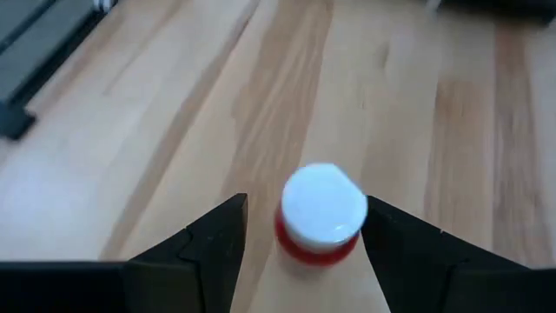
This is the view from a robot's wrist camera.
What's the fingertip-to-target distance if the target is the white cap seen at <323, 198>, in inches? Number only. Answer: 0.7
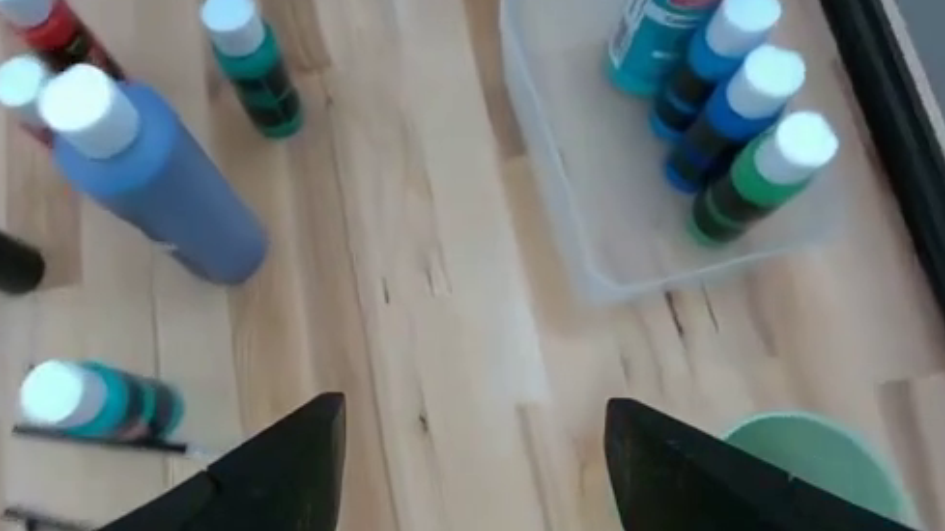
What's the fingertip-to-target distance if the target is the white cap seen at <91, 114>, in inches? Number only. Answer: 7.5
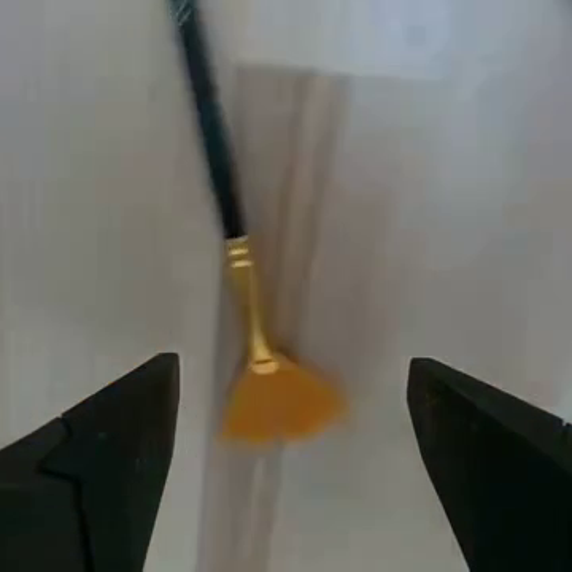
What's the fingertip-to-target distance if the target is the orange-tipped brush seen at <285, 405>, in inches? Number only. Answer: 0.9
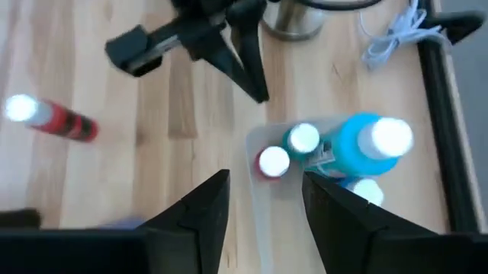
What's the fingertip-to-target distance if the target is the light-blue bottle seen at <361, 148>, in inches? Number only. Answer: 4.1
